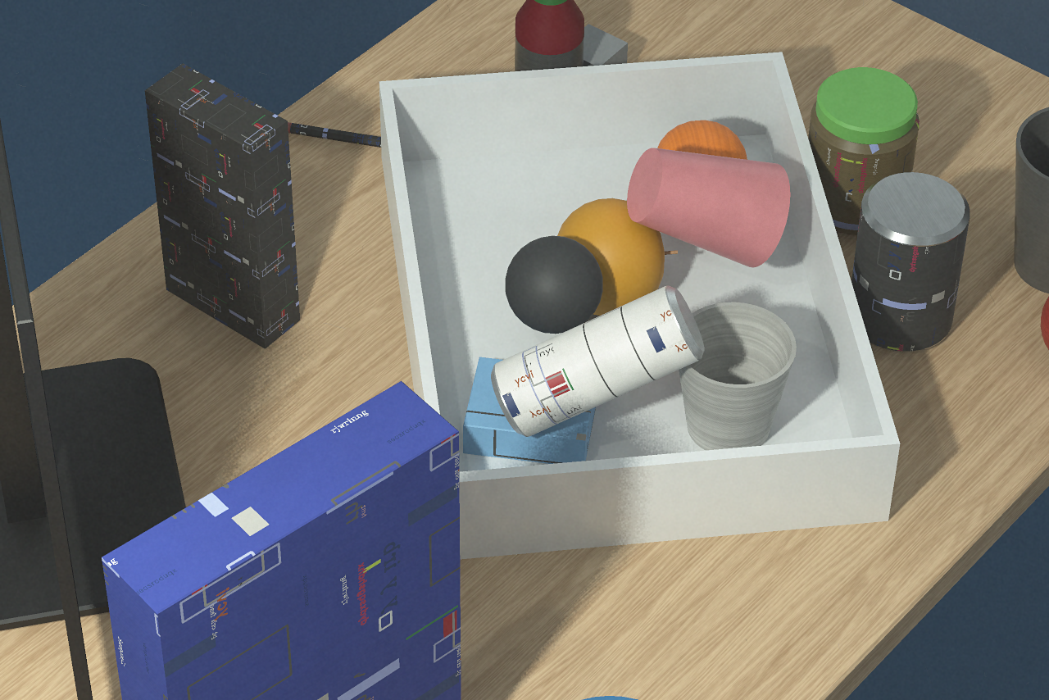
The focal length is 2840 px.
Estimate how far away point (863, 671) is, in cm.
181.5
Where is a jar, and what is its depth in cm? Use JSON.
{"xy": [861, 137], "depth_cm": 201.0}
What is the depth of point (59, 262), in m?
3.360
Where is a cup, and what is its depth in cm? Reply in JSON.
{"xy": [736, 375], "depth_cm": 194.2}
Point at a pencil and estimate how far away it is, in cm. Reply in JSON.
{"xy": [334, 134], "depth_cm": 214.2}
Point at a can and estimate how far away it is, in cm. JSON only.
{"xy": [910, 260], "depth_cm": 192.7}
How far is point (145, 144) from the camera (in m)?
3.511
